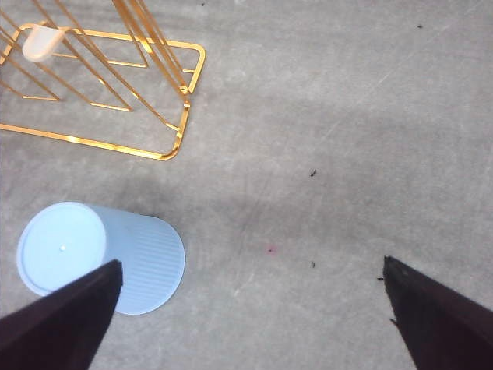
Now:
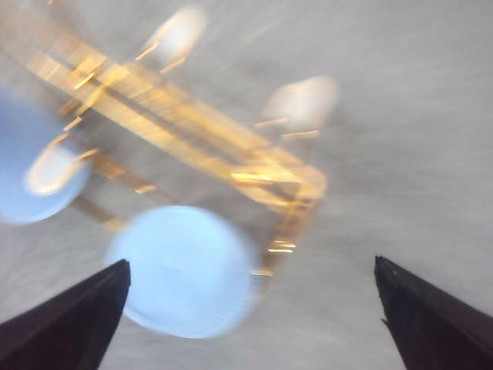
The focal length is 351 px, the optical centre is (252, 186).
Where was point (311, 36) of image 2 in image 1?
out of view
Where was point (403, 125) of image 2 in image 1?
out of view
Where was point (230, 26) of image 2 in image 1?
out of view
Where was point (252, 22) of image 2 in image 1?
out of view
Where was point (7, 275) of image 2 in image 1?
out of view
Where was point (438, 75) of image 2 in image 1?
out of view
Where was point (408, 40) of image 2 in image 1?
out of view
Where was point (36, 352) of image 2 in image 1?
on the gripper
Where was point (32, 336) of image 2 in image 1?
on the gripper
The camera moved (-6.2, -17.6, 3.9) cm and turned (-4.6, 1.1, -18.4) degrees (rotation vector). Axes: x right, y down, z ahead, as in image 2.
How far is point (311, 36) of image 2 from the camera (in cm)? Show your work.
Same point in image 1: out of view, so can't triangulate
Depth by eye ≈ 35.1 cm
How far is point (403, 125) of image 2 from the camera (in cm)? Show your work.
Same point in image 1: out of view, so can't triangulate
Depth by eye ≈ 32.7 cm
